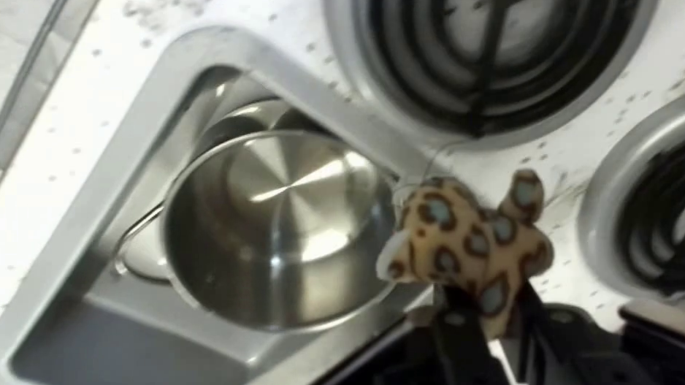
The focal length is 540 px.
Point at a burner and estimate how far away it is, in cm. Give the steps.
Pixel: (499, 44)
Edges: (377, 54), (615, 54)
Span in pixels = 615 - 377 = 238 px
True span: about 9.6 cm
Distance from the camera = focal length * true span / span in pixels = 540 * 9.6 / 238 = 21.8 cm
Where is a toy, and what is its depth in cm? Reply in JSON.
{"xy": [467, 245], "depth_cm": 13.8}
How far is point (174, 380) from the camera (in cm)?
36.4
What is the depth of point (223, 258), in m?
0.316
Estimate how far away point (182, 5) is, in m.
0.200
